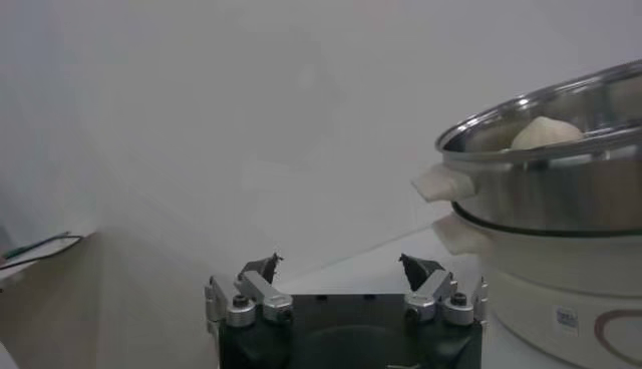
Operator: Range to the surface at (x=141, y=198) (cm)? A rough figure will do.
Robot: Around 64 cm.
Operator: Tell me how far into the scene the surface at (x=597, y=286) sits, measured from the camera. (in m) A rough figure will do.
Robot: Roughly 0.25 m from the viewpoint.
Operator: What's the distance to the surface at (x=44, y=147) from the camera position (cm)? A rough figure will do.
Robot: Somewhere near 61 cm.
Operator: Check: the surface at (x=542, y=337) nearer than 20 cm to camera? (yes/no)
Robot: no
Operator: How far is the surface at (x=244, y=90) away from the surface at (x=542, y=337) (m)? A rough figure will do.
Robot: Estimated: 0.57 m.
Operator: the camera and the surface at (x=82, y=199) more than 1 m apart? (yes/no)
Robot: no
